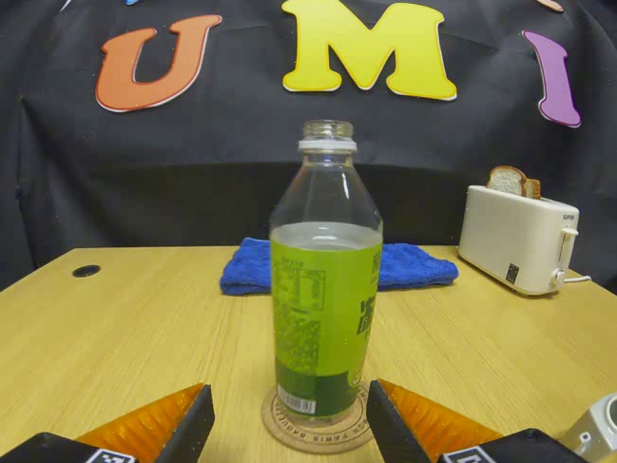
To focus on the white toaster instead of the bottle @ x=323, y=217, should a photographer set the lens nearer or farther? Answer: farther
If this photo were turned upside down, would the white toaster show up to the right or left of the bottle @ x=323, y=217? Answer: left
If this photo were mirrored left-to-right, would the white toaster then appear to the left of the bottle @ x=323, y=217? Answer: yes
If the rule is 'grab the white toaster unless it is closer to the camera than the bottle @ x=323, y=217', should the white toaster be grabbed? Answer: yes
